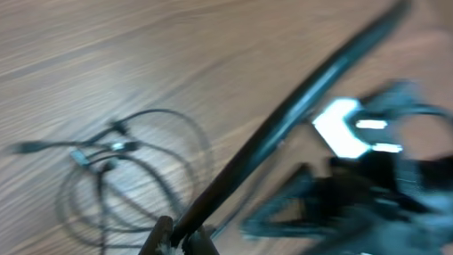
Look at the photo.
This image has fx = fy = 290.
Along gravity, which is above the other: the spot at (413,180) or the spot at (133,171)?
spot at (413,180)

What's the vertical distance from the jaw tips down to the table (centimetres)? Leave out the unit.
31.7

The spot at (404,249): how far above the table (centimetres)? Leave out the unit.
28.5

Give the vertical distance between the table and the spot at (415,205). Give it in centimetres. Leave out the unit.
28.2

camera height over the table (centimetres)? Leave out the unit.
41.4

